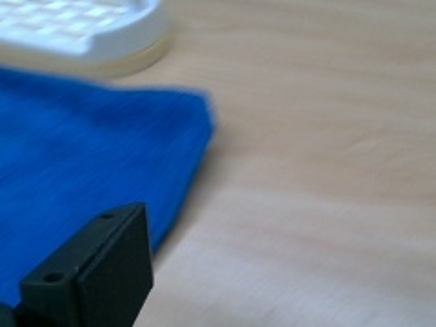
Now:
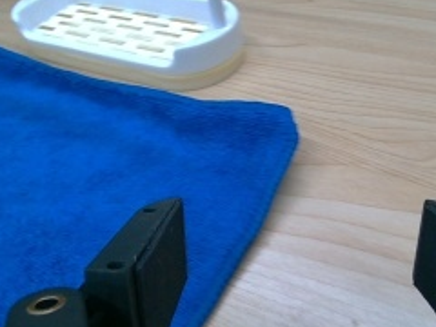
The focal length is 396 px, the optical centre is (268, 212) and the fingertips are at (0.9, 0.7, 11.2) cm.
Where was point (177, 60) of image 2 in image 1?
[94, 45]
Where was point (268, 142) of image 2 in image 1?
[181, 131]
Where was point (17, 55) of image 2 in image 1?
out of view
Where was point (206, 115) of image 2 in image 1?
[118, 104]
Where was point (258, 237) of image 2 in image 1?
[174, 229]
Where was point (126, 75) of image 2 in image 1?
[42, 61]
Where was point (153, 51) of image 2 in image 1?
[72, 36]
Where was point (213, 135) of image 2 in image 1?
[125, 125]
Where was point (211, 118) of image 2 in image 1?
[123, 107]
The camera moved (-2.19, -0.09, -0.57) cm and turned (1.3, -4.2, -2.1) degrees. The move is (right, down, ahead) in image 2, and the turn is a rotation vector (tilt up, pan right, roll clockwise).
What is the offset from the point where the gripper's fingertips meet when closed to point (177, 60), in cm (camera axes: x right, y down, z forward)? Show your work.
Match in image 1: (94, 45)
Lens distortion: small
Corrected for the turn = (94, 45) rotated by (-1.3, 4.2, 2.1) degrees = (135, 54)
Disparity in x = 135 - 177 = -42 px
Pixels from centre = 135 - 268 = -133 px
Depth = (focal length · move right - pixels from centre · move ahead) / disparity = (396 · (-2.19) - (-133) · (-0.57)) / (-42) = (-867.24 - 75.81) / (-42) = -943.05 / (-42) = 22.5 cm
Right of the camera = (x - centre x) · depth / focal length = (177 - 268) · 22.5 / 396 = -5.2 cm
Down from the camera = (y - centre y) · depth / focal length = (60 - 212) · 22.5 / 396 = -8.6 cm
From the fingertips = (right, down, depth) - fingertips = (-5.2, -8.6, 22.5) - (0.9, 0.7, 11.2) = (-6.1, -9.3, 11.3) cm
Between the fingers? no
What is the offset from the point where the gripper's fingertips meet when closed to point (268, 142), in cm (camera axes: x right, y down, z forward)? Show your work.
Match in image 1: (181, 131)
Lens distortion: small
Corrected for the turn = (181, 131) rotated by (-1.3, 4.2, 2.1) degrees = (214, 139)
Disparity in x = 214 - 268 = -54 px
Pixels from centre = 214 - 268 = -54 px
Depth = (focal length · move right - pixels from centre · move ahead) / disparity = (396 · (-2.19) - (-54) · (-0.57)) / (-54) = (-867.24 - 30.78) / (-54) = -898.02 / (-54) = 16.6 cm
Right of the camera = (x - centre x) · depth / focal length = (268 - 268) · 16.6 / 396 = 0.0 cm
Down from the camera = (y - centre y) · depth / focal length = (142 - 212) · 16.6 / 396 = -2.9 cm
From the fingertips = (right, down, depth) - fingertips = (0.0, -2.9, 16.6) - (0.9, 0.7, 11.2) = (-0.9, -3.6, 5.4) cm
Between the fingers? no
